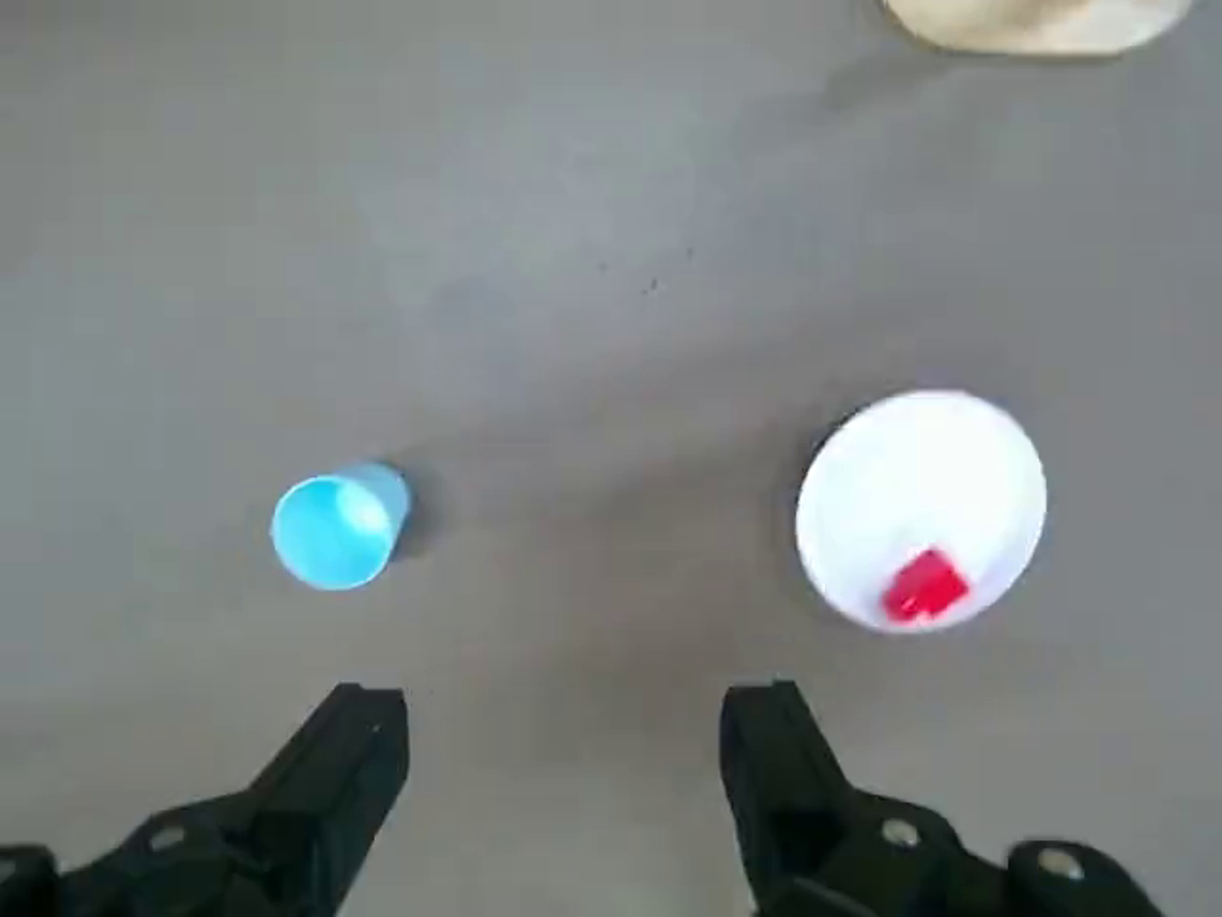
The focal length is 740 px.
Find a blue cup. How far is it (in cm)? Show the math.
Position in the image: (337, 524)
Opposite edges: (275, 549), (408, 510)
Size in pixels = sqrt((408 - 275)^2 + (549 - 510)^2) = 139 px
Actual size: about 8.9 cm
Depth = focal length * actual size / size in pixels = 740 * 8.9 / 139 = 47.4 cm
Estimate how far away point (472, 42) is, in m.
0.478
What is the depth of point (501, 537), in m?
0.560
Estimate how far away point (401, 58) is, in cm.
48.0
